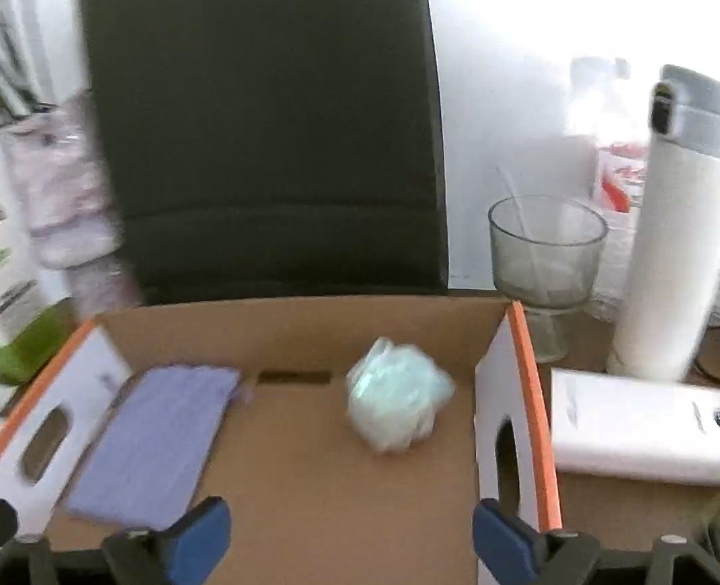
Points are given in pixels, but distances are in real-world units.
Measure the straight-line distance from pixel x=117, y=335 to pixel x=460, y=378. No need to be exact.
27 centimeters.
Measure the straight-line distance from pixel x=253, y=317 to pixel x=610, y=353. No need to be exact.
26 centimeters.
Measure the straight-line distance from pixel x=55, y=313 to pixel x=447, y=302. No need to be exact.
40 centimeters.
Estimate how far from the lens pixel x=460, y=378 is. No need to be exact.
35 centimeters.
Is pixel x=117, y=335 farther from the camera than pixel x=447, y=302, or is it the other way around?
Pixel x=117, y=335.
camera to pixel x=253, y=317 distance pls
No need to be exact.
35 centimeters.
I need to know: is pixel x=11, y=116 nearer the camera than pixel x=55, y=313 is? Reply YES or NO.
YES.
